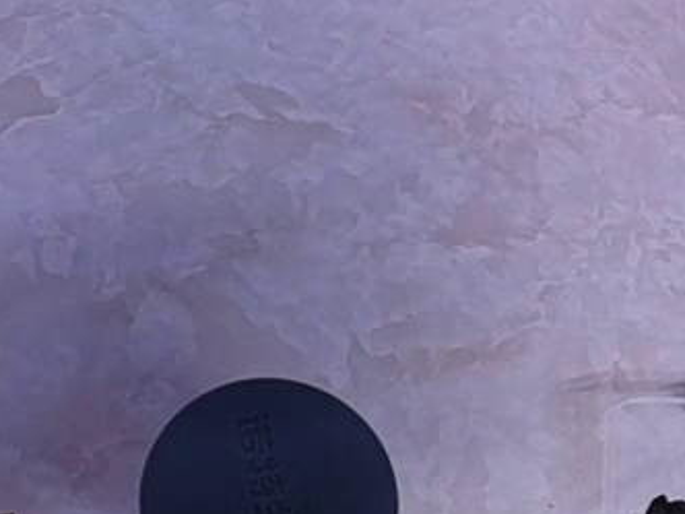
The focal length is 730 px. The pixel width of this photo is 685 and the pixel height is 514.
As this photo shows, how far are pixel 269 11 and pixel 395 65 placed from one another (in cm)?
6.7

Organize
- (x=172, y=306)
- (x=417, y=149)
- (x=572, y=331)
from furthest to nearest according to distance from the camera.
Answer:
(x=417, y=149) → (x=572, y=331) → (x=172, y=306)

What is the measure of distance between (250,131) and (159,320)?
0.09 m

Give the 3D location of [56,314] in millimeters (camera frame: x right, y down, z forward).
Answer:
(-105, 22, 254)

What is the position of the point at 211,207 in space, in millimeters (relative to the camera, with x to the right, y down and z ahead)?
(-52, -19, 285)

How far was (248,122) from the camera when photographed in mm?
306

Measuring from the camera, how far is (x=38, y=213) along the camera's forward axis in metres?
0.27

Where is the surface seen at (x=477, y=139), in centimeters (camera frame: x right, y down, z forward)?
(6.1, -5.3, 32.4)

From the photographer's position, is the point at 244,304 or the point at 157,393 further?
the point at 244,304

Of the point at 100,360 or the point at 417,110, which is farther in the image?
the point at 417,110

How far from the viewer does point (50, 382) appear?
9.55 inches

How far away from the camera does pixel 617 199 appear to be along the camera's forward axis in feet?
1.06

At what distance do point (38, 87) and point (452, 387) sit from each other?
0.21m

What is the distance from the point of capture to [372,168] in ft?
1.01

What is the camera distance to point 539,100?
0.34m

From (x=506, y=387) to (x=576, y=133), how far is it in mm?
136

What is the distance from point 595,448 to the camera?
0.878 ft

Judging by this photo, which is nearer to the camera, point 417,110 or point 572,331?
point 572,331

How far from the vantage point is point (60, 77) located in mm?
300

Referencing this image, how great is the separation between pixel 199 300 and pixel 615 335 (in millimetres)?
170

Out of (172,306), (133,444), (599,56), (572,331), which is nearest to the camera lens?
(133,444)

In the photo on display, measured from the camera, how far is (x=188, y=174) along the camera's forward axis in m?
0.29

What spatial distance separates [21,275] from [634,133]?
291 mm
